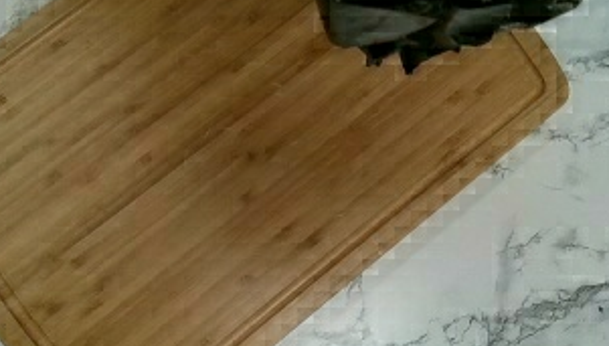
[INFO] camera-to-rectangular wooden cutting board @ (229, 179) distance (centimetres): 43
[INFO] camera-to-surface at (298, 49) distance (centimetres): 45
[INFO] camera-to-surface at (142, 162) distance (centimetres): 44
